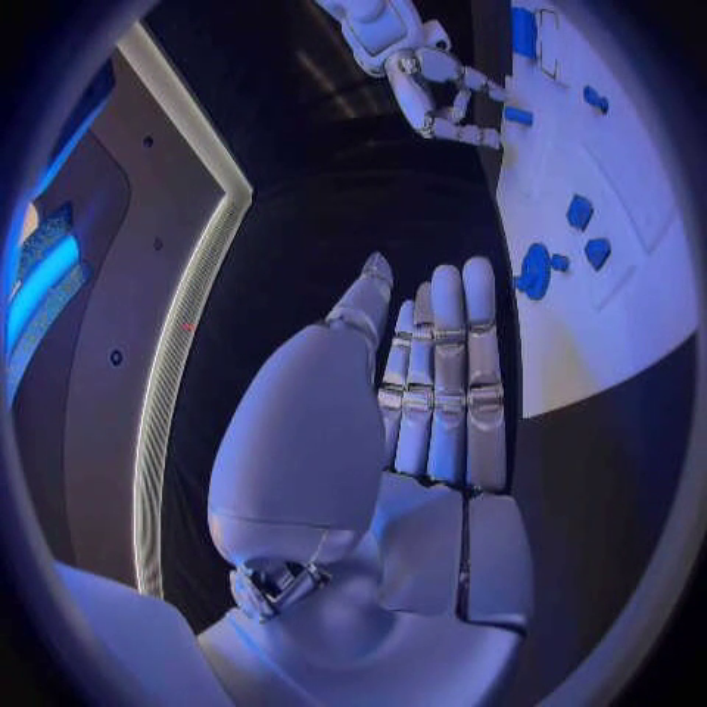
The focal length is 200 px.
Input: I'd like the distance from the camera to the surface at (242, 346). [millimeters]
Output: The depth is 949 millimeters.
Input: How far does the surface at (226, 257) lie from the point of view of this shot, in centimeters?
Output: Somewhere near 130.6 centimeters.
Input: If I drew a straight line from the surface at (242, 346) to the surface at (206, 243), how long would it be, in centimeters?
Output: It comes to 90.6 centimeters.
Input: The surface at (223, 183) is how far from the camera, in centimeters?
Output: About 120.2 centimeters from the camera.
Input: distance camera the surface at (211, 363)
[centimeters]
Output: About 106.7 centimeters.
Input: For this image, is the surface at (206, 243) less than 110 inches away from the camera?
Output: yes
